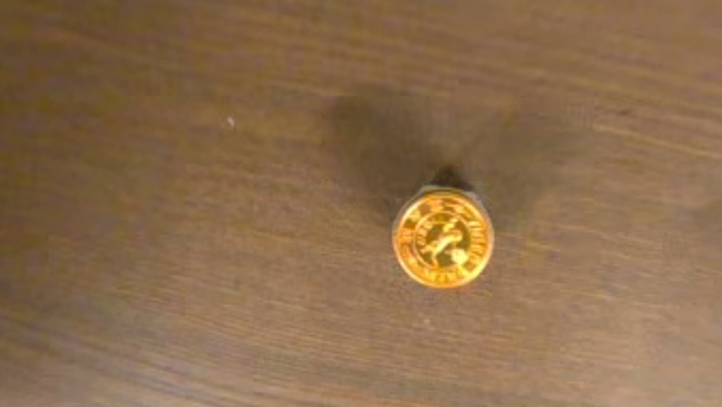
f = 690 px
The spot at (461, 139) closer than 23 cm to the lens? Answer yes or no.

no

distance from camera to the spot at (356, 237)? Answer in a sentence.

The depth of the spot at (356, 237) is 33.9 cm.

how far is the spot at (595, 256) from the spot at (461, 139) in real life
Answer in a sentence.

The spot at (595, 256) lies at a distance from the spot at (461, 139) of about 8.6 cm.

